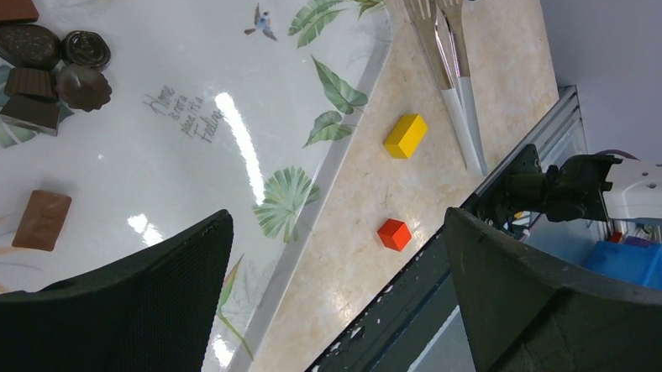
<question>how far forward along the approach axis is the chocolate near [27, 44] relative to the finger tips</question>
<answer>114 millimetres</answer>
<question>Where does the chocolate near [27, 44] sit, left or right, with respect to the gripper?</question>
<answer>left</answer>
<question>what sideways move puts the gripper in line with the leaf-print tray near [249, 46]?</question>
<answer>78 millimetres left</answer>
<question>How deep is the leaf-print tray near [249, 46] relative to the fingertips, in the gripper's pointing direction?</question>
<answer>204 millimetres</answer>
